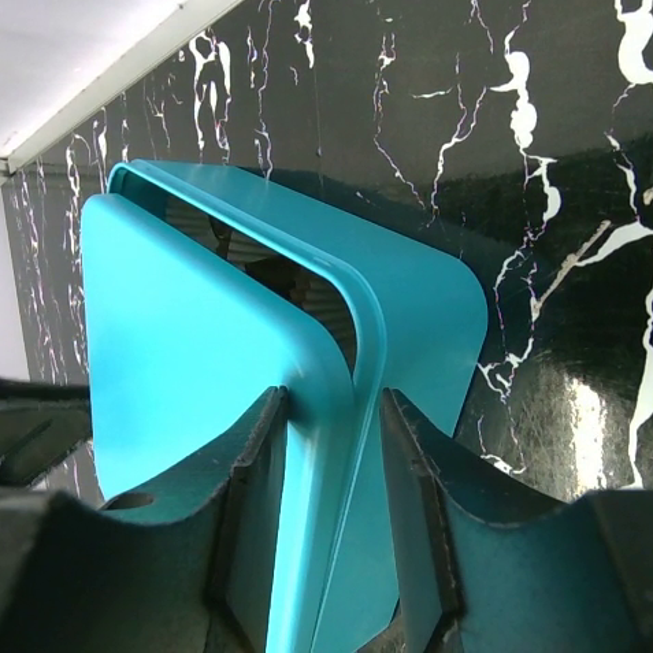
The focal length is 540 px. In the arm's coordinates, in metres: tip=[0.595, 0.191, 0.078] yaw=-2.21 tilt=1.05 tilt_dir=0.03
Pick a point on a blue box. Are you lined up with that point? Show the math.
Blue box: pixel (430, 311)
Spot straight below the gripper: (333, 400)
Offset right in the picture ≈ 0.011 m
Offset up in the picture ≈ 0.023 m
Picture right, in the arm's axes = (cos(yaw), sin(yaw)) = (cos(-2.21), sin(-2.21)) = (-0.597, -0.803)
Picture up, in the arm's axes = (-sin(yaw), cos(yaw)) = (0.803, -0.597)
Move = offset right × picture right + offset up × picture up = 0.011 × (-0.597, -0.803) + 0.023 × (0.803, -0.597) = (0.012, -0.023) m
Target = tip + move = (0.595, 0.191) + (0.012, -0.023) = (0.607, 0.168) m
Distance to move = √(0.012² + (-0.023)²) = 0.026 m
Lined up (within 0.02 m)? 0.026 ≥ 0.02, so no
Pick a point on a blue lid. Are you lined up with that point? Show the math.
Blue lid: pixel (184, 338)
Spot straight below the gripper: (333, 400)
Offset right in the picture ≈ -0.074 m
Offset up in the picture ≈ 0.011 m
Picture right, in the arm's axes = (cos(yaw), sin(yaw)) = (cos(-2.21), sin(-2.21)) = (-0.597, -0.803)
Picture up, in the arm's axes = (-sin(yaw), cos(yaw)) = (0.803, -0.597)
Move = offset right × picture right + offset up × picture up = -0.074 × (-0.597, -0.803) + 0.011 × (0.803, -0.597) = (0.053, 0.053) m
Target = tip + move = (0.595, 0.191) + (0.053, 0.053) = (0.648, 0.244) m
Distance to move = √(0.053² + 0.053²) = 0.075 m
Lined up (within 0.02 m)? 0.075 ≥ 0.02, so no
